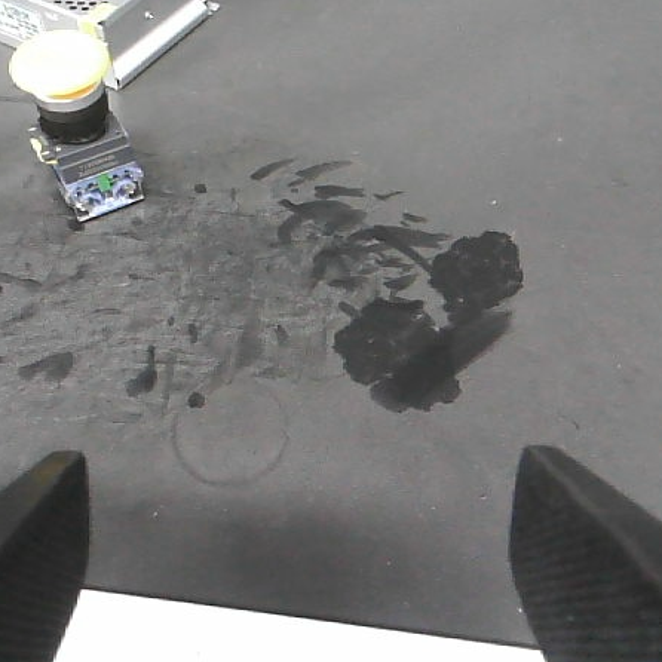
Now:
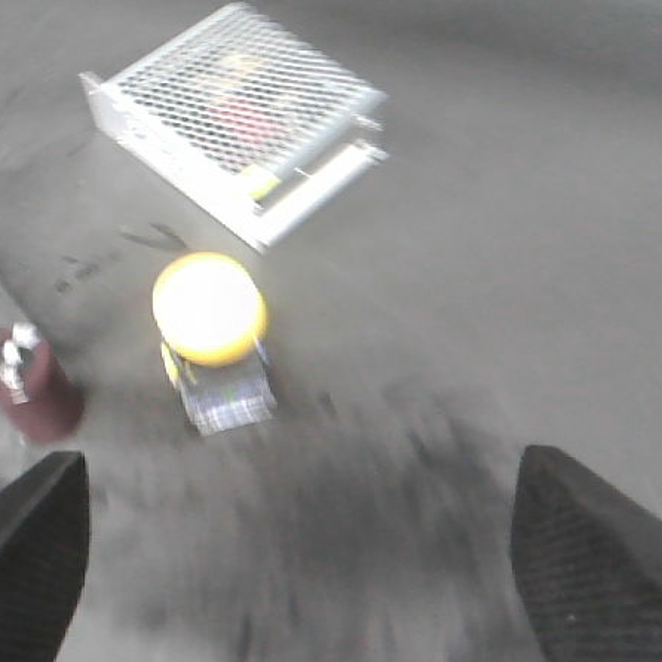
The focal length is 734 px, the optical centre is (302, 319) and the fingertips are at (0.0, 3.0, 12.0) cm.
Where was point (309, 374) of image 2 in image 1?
[182, 174]
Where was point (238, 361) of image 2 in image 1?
[98, 113]
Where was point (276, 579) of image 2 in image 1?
[175, 321]
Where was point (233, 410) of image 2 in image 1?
[109, 198]
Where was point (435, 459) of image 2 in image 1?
[307, 213]
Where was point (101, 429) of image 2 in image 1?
out of view
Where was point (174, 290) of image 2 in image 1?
[30, 56]
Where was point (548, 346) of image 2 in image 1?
[389, 117]
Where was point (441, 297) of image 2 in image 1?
[291, 98]
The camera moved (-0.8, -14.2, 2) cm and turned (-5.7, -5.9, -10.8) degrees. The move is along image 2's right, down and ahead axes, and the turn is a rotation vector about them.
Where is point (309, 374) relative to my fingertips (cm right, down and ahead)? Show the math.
Same point in image 1: (182, 174)
Lens distortion: small
With the camera's turn undone = (182, 174) rotated by (5.7, 5.9, 10.8) degrees = (293, 85)
Parallax in y = 85 - 374 = -289 px
Pixels from centre = 85 - 319 = -234 px
Depth = (focal length · move down - pixels from centre · move ahead) / parallax = (734 · (-14.2) - (-234) · 2) / (-289) = (-10422.8 - (-468)) / (-289) = -9954.8 / (-289) = 34.4 cm
Right of the camera = (x - centre x) · depth / focal length = (309 - 302) · 34.4 / 734 = 0.3 cm
Down from the camera = (y - centre y) · depth / focal length = (374 - 319) · 34.4 / 734 = 2.6 cm
Offset = (right, down, depth) - fingertips = (0.3, 2.6, 34.4) - (0.0, 3.0, 12.0) = (0.3, -0.4, 22.4) cm
Is that point where the fingertips would close? no
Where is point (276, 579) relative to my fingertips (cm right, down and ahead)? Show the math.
Same point in image 1: (175, 321)
Lens distortion: small
With the camera's turn undone = (175, 321) rotated by (5.7, 5.9, 10.8) degrees = (260, 232)
Parallax in y = 232 - 579 = -347 px
Pixels from centre = 232 - 319 = -87 px
Depth = (focal length · move down - pixels from centre · move ahead) / parallax = (734 · (-14.2) - (-87) · 2) / (-347) = (-10422.8 - (-174)) / (-347) = -10248.8 / (-347) = 29.5 cm
Right of the camera = (x - centre x) · depth / focal length = (276 - 302) · 29.5 / 734 = -1.0 cm
Down from the camera = (y - centre y) · depth / focal length = (579 - 319) · 29.5 / 734 = 10.4 cm
Offset = (right, down, depth) - fingertips = (-1.0, 10.4, 29.5) - (0.0, 3.0, 12.0) = (-1.0, 7.4, 17.5) cm
Is that point where the fingertips would close? no
